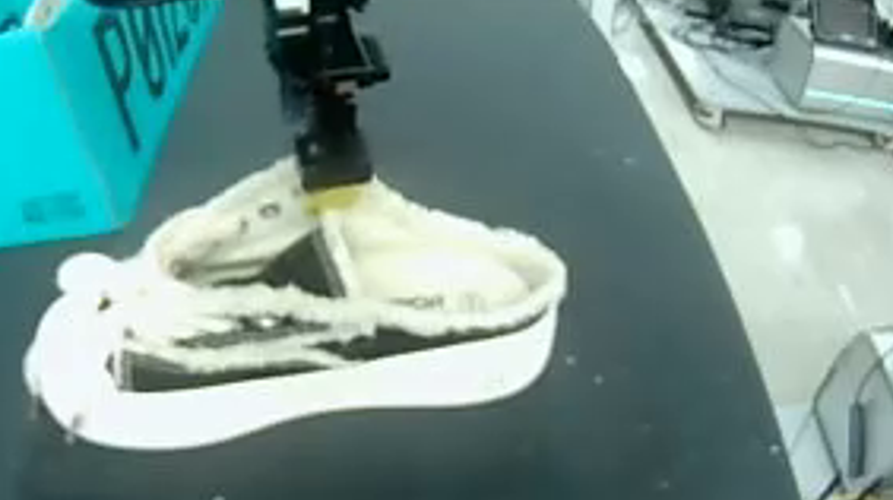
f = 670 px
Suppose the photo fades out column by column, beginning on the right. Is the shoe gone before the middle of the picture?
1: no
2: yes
1
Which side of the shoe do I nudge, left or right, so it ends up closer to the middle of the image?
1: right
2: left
2
